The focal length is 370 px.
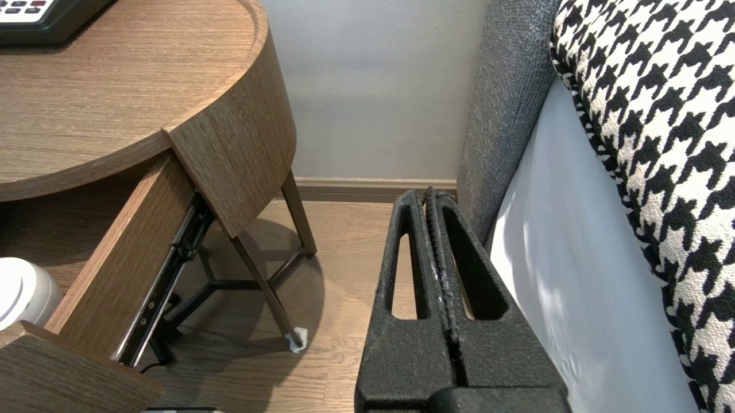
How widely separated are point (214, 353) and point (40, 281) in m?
0.602

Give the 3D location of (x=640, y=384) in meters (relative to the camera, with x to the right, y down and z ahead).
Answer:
(0.150, 0.097, 0.203)

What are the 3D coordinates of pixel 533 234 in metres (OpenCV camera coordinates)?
(0.156, 0.025, 0.351)

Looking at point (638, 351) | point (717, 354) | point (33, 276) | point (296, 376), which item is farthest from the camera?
point (296, 376)

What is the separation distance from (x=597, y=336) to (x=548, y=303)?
75mm

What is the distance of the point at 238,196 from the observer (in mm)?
407

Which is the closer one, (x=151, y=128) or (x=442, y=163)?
(x=151, y=128)

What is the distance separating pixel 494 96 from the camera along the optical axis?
0.440 meters

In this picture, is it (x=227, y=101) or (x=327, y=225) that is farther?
(x=327, y=225)

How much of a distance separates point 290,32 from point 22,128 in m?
0.438

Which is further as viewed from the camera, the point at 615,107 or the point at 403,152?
the point at 403,152

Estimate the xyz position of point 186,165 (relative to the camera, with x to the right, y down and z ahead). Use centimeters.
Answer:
(-16.5, -3.9, 33.2)

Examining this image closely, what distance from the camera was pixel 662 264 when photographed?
6.00 inches

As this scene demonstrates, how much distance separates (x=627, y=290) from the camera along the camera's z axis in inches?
8.26

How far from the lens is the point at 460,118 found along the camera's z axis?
2.452 ft

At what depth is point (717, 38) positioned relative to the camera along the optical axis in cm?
13.1

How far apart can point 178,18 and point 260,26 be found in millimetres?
110

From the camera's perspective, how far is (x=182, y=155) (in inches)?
12.68

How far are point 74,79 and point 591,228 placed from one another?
0.457 m

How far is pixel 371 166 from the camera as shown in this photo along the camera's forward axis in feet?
2.968

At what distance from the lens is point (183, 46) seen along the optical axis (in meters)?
0.364

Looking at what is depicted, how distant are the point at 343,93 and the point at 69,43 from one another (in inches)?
17.27

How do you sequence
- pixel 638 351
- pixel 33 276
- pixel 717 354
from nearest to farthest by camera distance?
pixel 717 354 → pixel 638 351 → pixel 33 276
